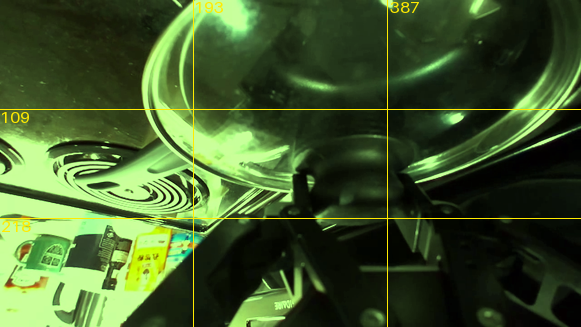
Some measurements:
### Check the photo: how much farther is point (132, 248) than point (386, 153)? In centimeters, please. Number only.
68.1

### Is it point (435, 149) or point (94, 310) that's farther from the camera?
point (94, 310)

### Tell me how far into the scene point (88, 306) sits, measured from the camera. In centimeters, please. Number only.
117.3

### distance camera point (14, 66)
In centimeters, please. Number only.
30.1

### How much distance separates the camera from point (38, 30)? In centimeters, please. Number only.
26.2

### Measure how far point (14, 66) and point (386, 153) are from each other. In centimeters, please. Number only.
33.8

